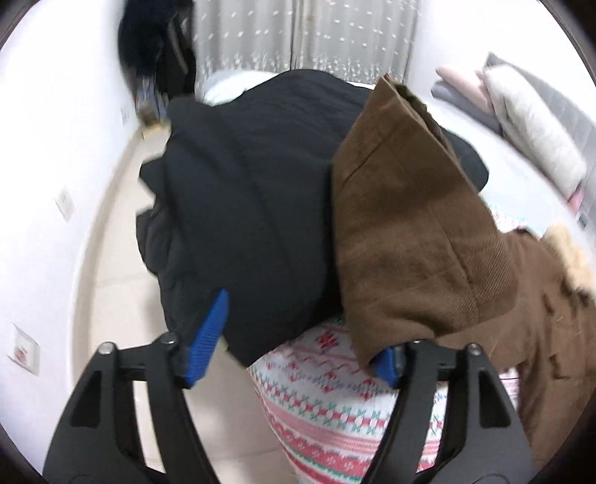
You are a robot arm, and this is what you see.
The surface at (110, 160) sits 94.4 centimetres from the camera.
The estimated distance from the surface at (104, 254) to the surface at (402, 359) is 103.2 centimetres.
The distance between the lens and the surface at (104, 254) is 70.5 centimetres.
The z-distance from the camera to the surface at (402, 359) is 6.6 centimetres.
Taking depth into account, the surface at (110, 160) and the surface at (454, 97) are 220.1 centimetres apart.
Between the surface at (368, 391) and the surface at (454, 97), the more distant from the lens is the surface at (454, 97).
